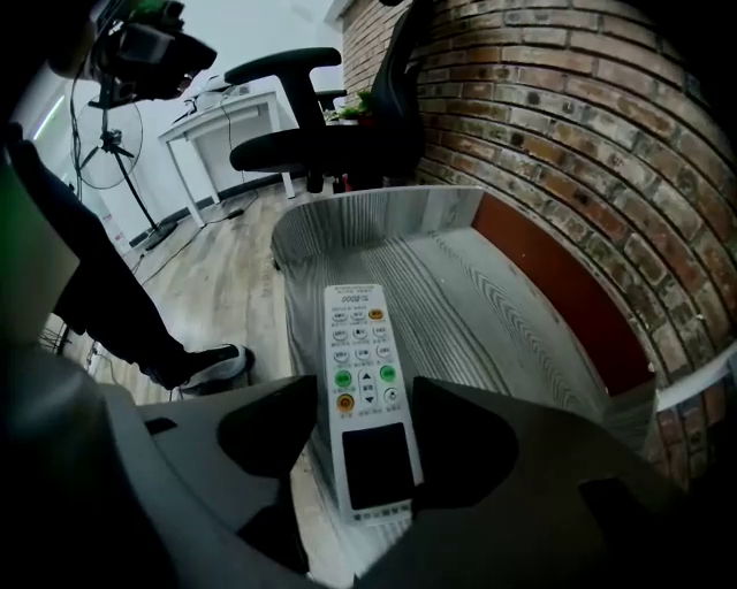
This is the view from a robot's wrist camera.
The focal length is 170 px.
Question: Is the spot at [427, 204] located more distant from the camera compared to the spot at [468, 381]? (Y/N)
Answer: Y

Question: Compute the depth of the spot at [435, 280] in camera coordinates. (in m)
Answer: 0.176

Question: Is it the grey low tray seen at [485, 300] or the white remote seen at [366, 379] that's closer to the camera?
Answer: white remote

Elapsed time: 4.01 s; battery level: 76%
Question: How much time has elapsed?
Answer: 4.01 s

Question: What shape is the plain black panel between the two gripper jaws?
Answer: It is roughly rectangular.

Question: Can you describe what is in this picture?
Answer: A gripper's dark jaws are around a white remote control above a grey wood-grain tray, with an office chair and a brick wall behind.

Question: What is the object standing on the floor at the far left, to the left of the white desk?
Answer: A standing fan

Question: The spot at [237, 275] is how far from the camera (m)?
Answer: 0.655

